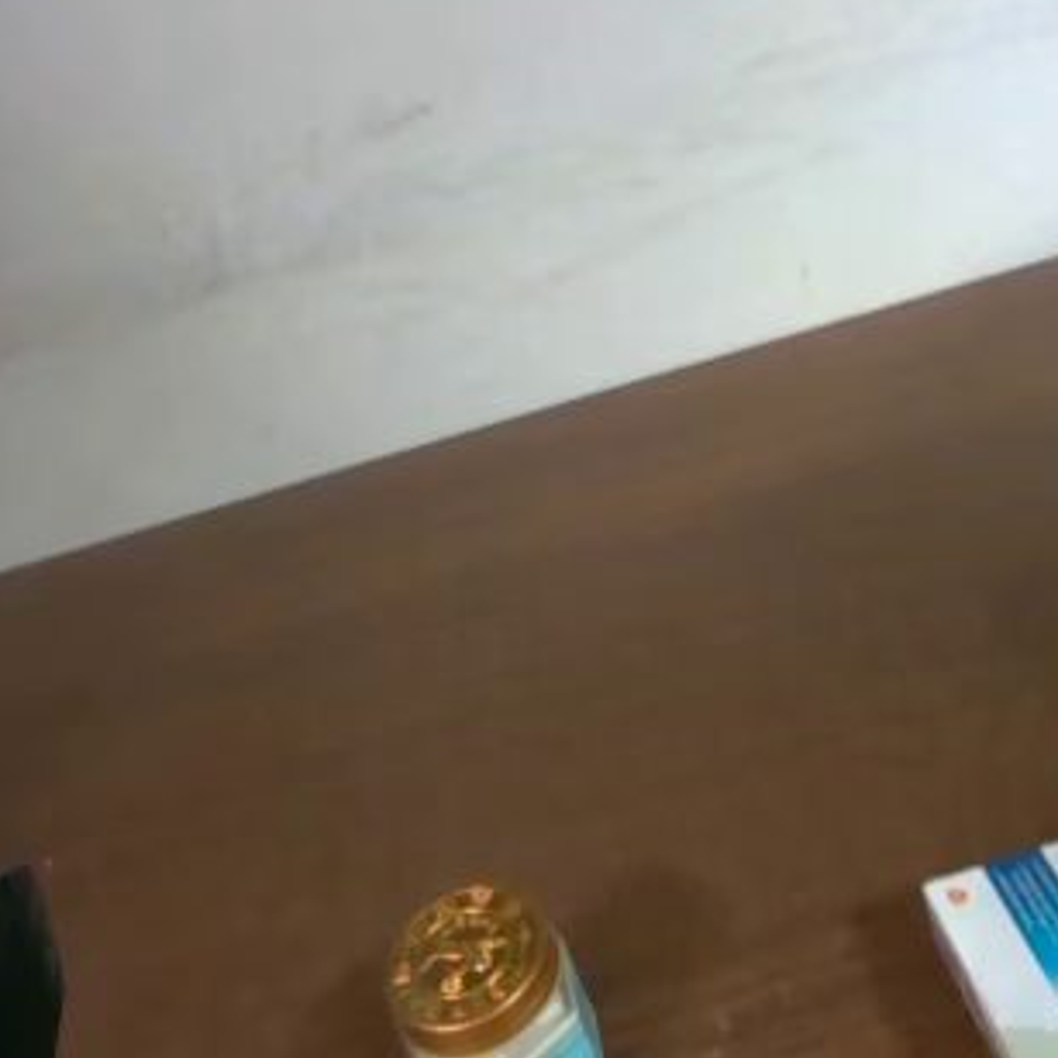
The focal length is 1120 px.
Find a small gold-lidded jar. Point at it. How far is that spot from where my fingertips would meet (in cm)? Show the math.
Where the fingertips would meet: at (595, 919), depth ≈ 9.5 cm
Small gold-lidded jar: at (491, 1008), depth ≈ 23.6 cm
Ahead = object depth - fingertip depth = 23.6 - 9.5 = 14.1 cm
Right of the fingertips ≈ -2.4 cm
Down from the fingertips ≈ 6.9 cm
Straight-line distance = √(ahead² + right² + down²) = √(14.1² + (-2.4)² + 6.9²) = 15.9 cm
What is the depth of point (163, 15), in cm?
51.6
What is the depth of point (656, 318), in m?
0.614
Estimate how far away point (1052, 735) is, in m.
0.325
